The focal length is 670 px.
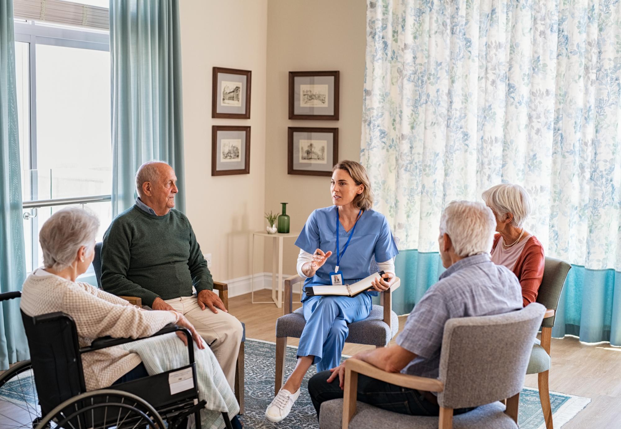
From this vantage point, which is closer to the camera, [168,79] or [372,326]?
[372,326]

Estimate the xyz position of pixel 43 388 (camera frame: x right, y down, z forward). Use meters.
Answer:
(-0.93, 0.60, 2.33)

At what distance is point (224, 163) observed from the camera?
578 cm

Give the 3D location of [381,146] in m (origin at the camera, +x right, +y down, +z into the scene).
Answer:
(0.57, -0.54, 5.41)

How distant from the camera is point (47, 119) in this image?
4488 mm

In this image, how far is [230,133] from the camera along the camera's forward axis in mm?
5805

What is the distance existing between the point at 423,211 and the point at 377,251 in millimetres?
1641

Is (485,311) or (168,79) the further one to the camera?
(168,79)

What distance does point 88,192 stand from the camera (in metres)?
4.75

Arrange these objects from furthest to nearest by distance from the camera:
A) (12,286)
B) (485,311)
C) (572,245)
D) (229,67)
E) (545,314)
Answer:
(229,67) → (572,245) → (12,286) → (545,314) → (485,311)

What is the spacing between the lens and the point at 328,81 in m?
5.83

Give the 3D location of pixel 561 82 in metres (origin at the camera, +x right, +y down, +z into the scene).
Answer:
(1.77, -0.93, 4.73)

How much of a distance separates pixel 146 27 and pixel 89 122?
0.78 m

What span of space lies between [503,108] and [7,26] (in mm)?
3389

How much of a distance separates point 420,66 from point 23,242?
10.3 ft

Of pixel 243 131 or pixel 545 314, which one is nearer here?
pixel 545 314

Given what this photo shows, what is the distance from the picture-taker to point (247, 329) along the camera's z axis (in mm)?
4984

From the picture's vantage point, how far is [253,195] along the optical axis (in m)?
6.19

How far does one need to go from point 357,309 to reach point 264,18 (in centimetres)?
355

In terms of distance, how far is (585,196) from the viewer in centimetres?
471

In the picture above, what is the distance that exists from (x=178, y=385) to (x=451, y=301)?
1068 mm

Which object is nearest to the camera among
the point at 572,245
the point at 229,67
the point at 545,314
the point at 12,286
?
the point at 545,314

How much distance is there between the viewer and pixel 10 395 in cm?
358
